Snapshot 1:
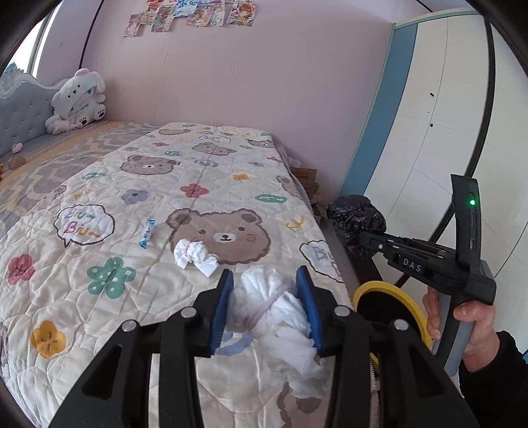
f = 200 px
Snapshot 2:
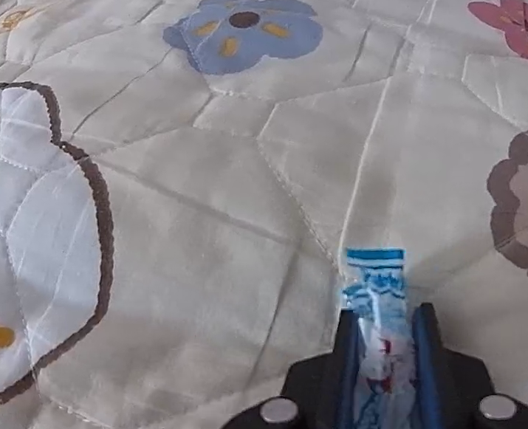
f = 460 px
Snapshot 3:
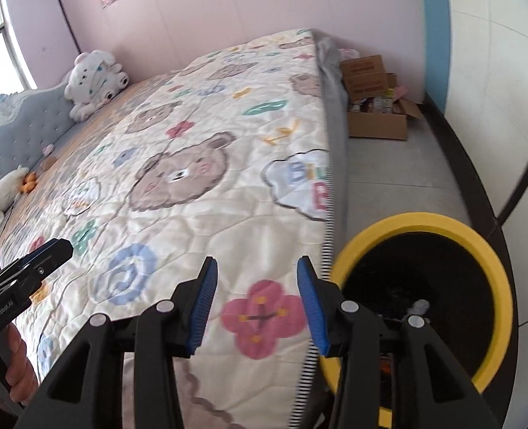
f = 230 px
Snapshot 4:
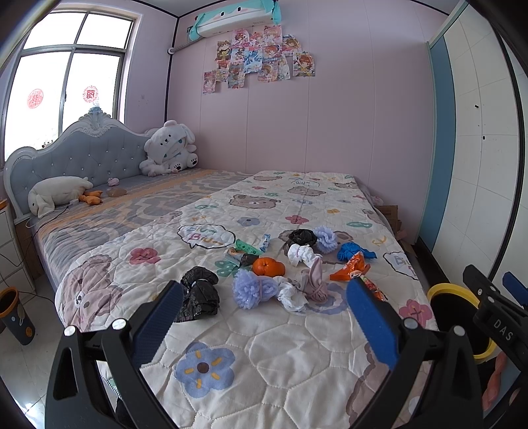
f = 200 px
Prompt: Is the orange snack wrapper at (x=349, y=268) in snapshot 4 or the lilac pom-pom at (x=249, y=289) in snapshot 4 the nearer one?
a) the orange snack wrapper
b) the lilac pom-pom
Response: b

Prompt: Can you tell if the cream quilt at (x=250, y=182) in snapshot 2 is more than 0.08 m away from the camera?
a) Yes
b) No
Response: a

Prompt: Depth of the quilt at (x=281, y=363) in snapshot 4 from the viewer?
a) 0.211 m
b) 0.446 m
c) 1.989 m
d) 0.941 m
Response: a

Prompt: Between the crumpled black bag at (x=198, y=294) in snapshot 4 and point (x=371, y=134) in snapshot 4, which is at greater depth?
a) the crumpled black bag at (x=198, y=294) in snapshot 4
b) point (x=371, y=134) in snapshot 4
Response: b

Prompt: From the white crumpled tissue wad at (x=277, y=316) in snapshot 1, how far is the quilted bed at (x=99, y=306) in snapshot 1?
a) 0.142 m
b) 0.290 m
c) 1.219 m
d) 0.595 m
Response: b

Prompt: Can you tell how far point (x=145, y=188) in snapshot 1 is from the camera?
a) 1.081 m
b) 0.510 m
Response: b

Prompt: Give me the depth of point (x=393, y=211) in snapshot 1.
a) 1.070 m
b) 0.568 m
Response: a

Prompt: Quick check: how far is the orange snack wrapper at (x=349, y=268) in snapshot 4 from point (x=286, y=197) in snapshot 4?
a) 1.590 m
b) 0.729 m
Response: b

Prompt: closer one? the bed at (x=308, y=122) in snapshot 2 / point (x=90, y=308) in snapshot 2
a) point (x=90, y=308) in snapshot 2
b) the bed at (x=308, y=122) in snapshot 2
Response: a

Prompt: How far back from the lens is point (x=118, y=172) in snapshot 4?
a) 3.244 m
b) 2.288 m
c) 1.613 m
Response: c

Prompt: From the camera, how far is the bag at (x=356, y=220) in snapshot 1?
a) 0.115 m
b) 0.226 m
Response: b

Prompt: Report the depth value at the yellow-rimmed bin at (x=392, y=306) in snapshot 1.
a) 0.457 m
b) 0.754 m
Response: a

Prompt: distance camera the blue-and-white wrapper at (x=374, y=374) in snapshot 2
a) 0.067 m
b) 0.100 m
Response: b

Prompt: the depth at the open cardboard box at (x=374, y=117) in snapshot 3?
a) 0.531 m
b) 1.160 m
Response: b

